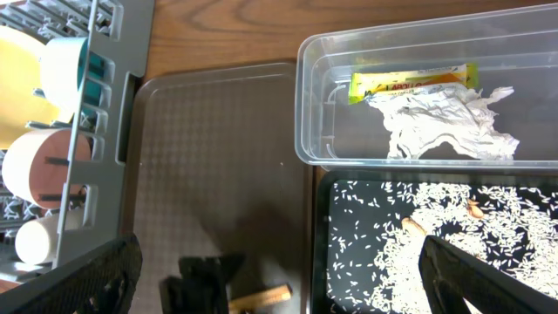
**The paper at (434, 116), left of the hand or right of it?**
right

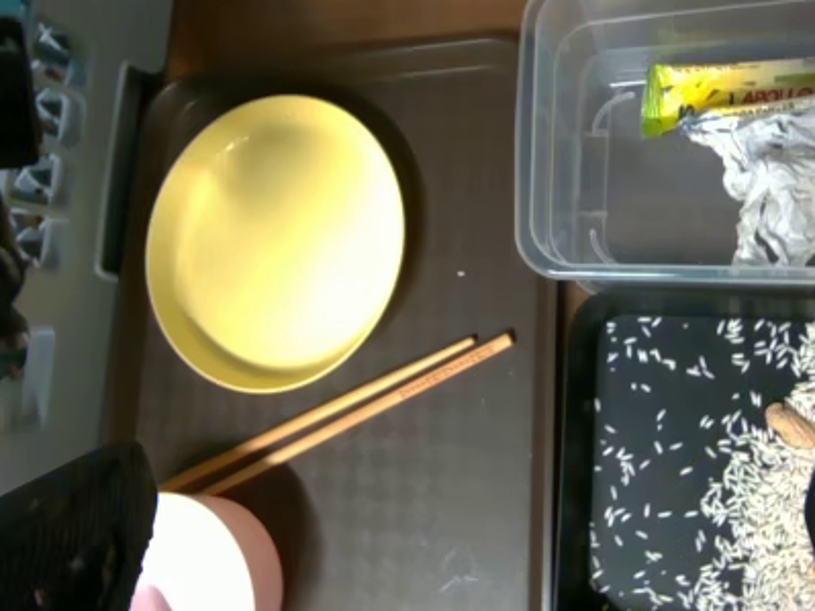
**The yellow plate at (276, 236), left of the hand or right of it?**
left

